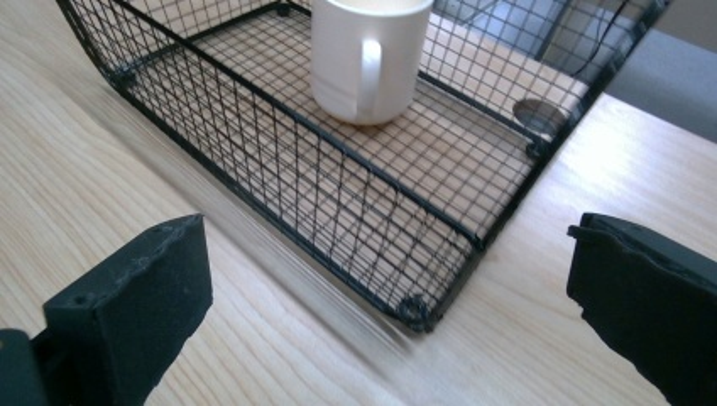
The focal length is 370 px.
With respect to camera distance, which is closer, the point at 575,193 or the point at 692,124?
the point at 575,193

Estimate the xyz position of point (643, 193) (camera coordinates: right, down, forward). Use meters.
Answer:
(0.221, -0.007, 0.282)

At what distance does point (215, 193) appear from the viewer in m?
0.25

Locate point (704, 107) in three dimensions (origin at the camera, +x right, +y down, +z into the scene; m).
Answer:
(1.194, -0.328, 1.261)

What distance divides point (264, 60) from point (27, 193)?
0.21 meters

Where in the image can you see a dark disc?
(543,114)

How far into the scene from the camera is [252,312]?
0.20 m

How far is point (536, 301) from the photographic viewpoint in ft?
0.73

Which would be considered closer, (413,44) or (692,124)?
(413,44)

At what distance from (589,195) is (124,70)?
1.278 feet

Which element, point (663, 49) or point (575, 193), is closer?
point (575, 193)

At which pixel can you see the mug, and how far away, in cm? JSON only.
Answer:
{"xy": [367, 58], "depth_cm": 21.6}

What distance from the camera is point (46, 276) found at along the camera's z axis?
206 mm

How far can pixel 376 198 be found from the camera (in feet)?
0.83

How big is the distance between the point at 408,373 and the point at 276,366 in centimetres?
6.9

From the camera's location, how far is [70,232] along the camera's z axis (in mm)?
224

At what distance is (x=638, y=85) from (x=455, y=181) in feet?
4.98

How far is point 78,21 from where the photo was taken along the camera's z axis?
0.872 feet

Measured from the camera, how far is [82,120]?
10.95 inches
